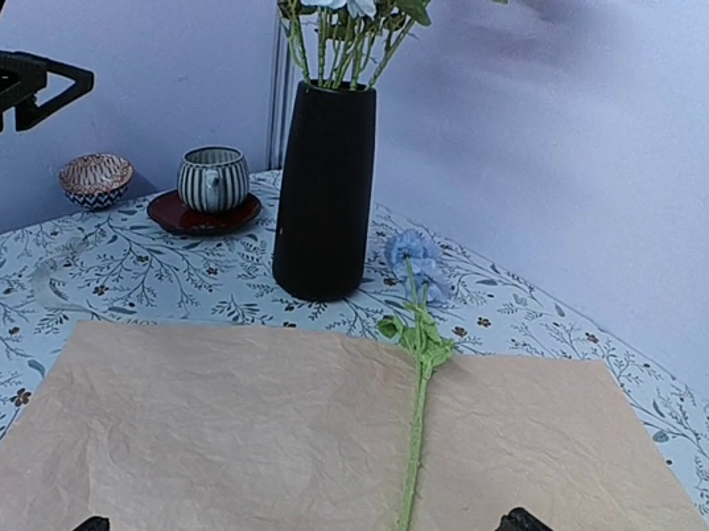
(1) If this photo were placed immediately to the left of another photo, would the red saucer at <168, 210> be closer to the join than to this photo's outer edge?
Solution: no
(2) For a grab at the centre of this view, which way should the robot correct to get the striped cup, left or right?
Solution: left
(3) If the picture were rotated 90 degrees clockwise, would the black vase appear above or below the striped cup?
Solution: below
